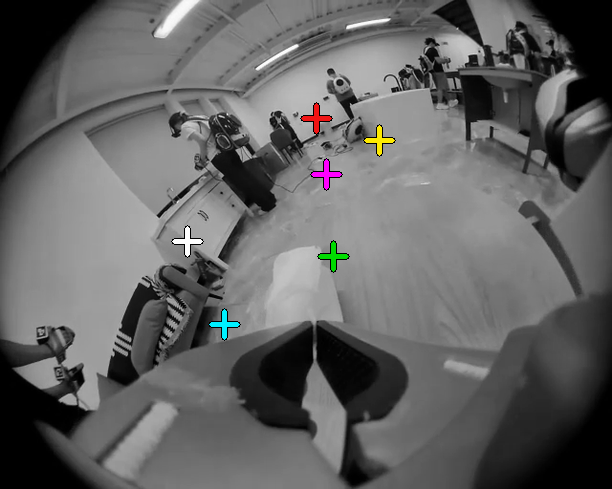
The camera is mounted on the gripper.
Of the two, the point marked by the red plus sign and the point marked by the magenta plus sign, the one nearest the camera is the point marked by the magenta plus sign.
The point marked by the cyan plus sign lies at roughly 0.90 metres from the camera.
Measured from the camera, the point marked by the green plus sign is 0.24 metres away.
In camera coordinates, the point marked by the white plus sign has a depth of 1.04 metres.
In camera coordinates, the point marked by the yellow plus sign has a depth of 1.42 metres.
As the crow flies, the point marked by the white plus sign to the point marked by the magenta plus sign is 1.56 metres.
